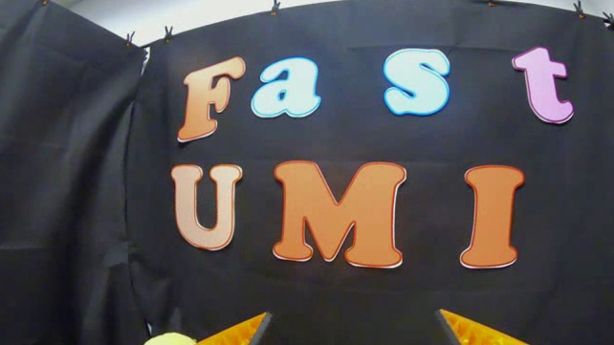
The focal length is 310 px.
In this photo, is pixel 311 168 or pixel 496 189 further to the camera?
pixel 311 168

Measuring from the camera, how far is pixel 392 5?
0.945 m

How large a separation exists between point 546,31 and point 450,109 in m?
0.550

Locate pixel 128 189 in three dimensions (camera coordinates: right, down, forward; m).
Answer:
(-0.785, 0.072, 1.217)

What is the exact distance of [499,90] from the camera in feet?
2.510

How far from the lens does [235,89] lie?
42.76 inches

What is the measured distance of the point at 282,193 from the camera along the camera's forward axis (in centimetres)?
93.1

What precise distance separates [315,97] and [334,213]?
1.352ft

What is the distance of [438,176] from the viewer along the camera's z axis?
77.9cm

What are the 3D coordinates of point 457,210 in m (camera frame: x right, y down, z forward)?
(0.391, 0.113, 0.746)

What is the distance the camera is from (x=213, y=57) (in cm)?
117.9

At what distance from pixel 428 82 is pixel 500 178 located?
37.7cm

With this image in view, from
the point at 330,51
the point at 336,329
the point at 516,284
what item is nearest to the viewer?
the point at 516,284

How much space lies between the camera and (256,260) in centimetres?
93.1

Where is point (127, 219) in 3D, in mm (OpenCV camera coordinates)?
(-781, 213, 1184)

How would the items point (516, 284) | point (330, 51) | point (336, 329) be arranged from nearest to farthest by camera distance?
point (516, 284) → point (336, 329) → point (330, 51)

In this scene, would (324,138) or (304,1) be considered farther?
(304,1)

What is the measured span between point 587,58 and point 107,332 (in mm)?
2174

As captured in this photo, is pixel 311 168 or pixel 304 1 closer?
pixel 311 168

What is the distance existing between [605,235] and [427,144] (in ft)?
2.134

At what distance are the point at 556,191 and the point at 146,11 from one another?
229.0cm

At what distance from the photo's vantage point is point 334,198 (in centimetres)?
86.5

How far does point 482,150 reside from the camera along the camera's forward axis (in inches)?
29.65
